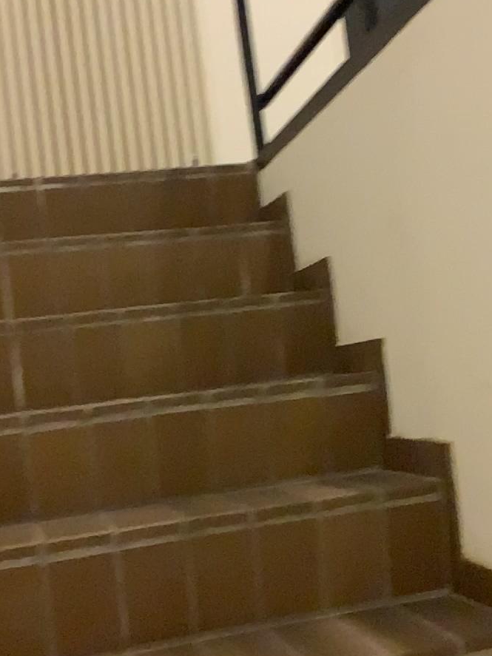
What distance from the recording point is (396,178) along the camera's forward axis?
2.05 metres

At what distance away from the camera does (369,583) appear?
188 centimetres

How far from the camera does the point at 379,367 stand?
7.09 feet

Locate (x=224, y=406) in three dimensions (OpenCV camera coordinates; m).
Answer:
(-0.04, 0.14, 2.11)

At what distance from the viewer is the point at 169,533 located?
5.93 ft

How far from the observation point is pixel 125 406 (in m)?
2.12

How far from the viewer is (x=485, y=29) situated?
5.30ft

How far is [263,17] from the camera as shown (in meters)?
3.99

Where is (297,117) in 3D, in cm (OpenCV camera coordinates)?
(12, -49, 275)

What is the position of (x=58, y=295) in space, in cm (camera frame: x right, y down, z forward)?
(-40, -7, 255)

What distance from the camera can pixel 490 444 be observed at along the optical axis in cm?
174

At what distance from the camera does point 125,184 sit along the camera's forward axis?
294 cm

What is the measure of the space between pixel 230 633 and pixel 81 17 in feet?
9.23
